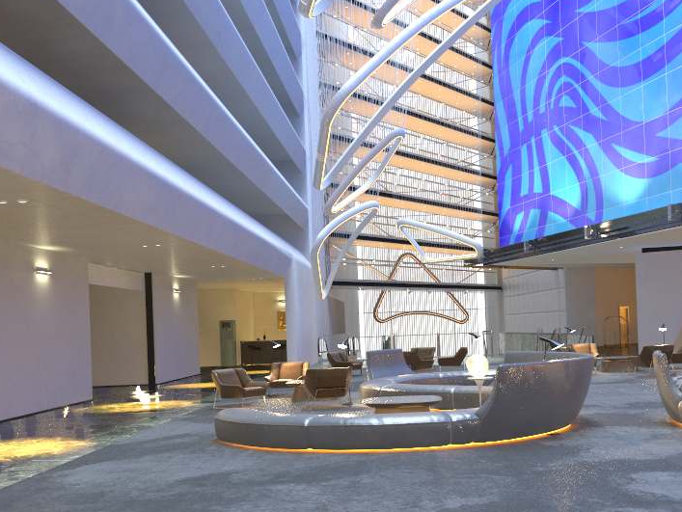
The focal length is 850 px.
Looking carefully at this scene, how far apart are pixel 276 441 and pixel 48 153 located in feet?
14.8

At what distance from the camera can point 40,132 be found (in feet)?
34.2

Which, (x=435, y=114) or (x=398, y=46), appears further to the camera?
(x=435, y=114)

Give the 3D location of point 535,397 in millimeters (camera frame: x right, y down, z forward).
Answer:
(2420, 1759, 10415)

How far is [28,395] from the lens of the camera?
17533 mm

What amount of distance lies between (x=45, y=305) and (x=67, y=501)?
11.4 metres

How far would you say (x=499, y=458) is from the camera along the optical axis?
919cm

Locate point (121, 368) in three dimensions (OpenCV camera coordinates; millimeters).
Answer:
(-6719, 3470, 26472)

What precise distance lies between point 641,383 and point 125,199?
11812 mm

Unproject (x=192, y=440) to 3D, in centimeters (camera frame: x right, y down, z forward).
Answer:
(-210, 261, 1209)

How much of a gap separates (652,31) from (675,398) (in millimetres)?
20552

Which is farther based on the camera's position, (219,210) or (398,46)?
(398,46)

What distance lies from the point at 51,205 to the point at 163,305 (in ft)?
48.6

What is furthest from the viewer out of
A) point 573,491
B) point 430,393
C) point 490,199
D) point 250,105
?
point 490,199

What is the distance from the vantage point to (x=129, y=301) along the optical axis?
2661cm

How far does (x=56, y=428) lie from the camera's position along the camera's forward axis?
14626 millimetres

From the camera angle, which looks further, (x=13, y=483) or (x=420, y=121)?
(x=420, y=121)

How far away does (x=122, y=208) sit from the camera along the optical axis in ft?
45.5

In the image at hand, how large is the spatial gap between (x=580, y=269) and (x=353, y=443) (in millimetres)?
37019

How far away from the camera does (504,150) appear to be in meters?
40.2

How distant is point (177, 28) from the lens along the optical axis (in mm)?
22232

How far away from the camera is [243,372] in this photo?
1763 cm

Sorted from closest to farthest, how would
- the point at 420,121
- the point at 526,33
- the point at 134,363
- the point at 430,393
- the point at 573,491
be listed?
the point at 573,491 → the point at 430,393 → the point at 134,363 → the point at 526,33 → the point at 420,121
